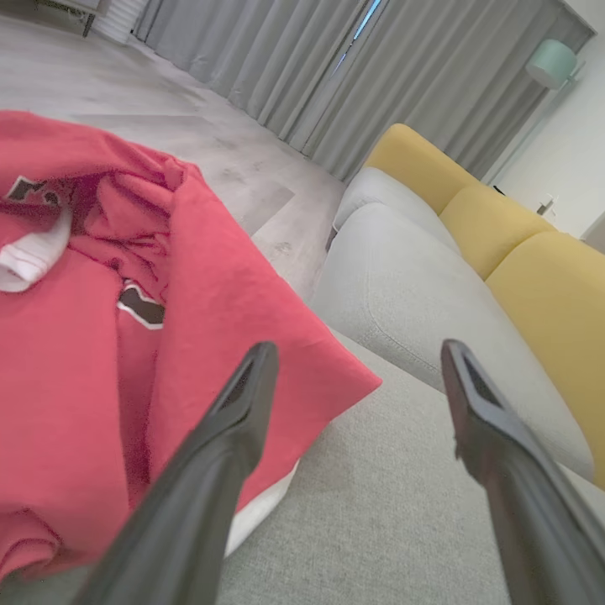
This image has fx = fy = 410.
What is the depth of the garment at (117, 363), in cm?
18.3
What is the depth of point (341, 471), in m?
0.26
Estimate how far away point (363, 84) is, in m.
3.20
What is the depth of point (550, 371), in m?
1.07
